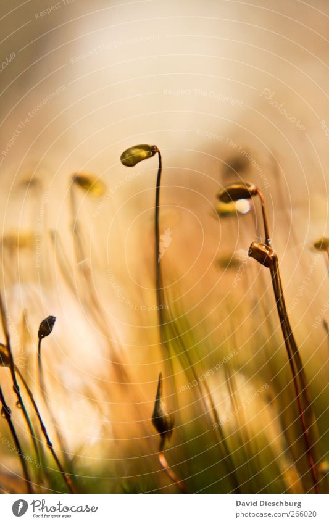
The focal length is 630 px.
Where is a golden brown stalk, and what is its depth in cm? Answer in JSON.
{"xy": [289, 338], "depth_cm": 4.6}
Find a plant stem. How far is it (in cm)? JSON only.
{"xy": [294, 363], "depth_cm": 4.6}
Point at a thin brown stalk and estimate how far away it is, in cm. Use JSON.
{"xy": [47, 438], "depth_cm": 4.7}
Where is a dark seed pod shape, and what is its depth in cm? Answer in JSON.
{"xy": [162, 414], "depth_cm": 4.6}
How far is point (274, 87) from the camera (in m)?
0.047
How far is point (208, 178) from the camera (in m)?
0.047
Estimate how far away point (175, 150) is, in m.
0.047
